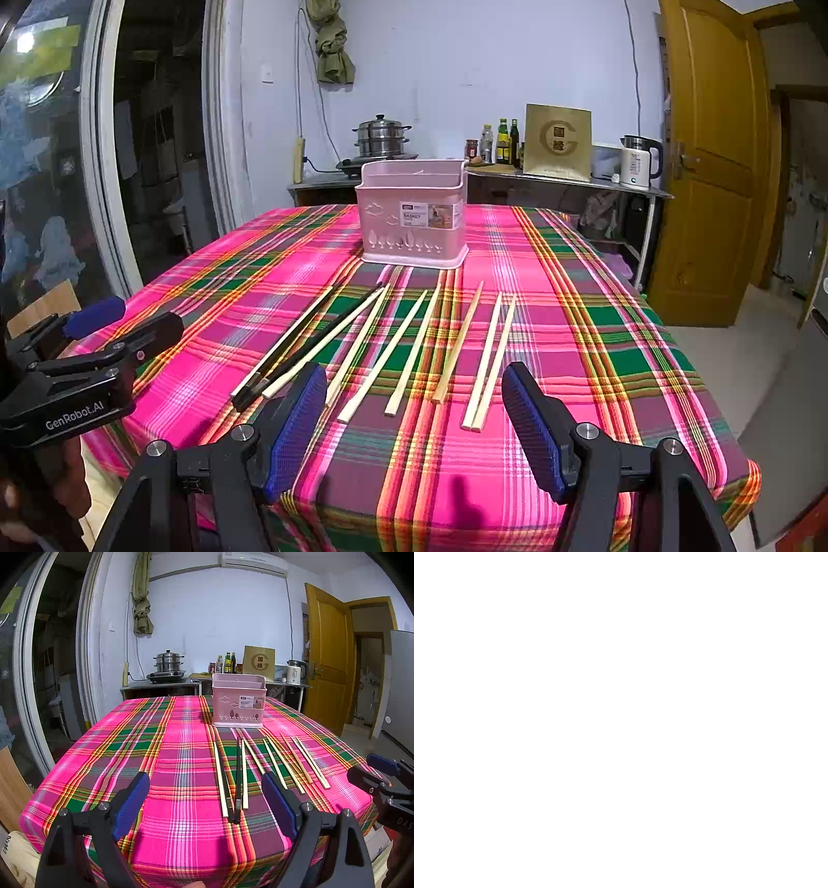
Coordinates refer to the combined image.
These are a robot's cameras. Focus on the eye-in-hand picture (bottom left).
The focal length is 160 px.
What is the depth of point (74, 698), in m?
1.27
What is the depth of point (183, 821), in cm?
17.4
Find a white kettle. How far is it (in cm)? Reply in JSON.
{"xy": [295, 672], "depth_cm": 124.0}
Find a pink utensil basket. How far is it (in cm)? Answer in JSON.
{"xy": [238, 700], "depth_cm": 40.4}
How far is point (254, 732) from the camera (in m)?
0.40
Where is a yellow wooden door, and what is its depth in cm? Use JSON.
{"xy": [328, 660], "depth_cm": 122.2}
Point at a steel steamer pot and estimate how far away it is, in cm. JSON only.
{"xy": [168, 662], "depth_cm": 137.5}
